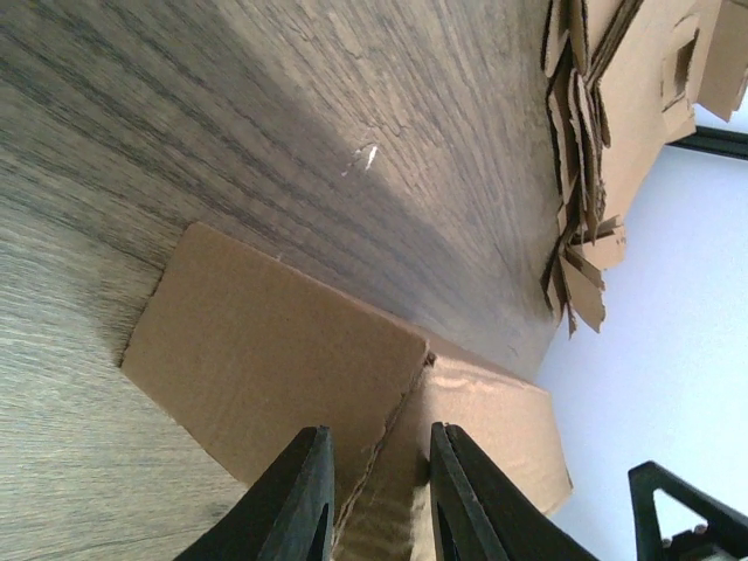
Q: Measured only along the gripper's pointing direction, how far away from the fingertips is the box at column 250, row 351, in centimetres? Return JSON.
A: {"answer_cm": 2.7}
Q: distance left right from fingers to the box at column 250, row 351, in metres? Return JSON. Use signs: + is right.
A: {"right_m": -0.033}
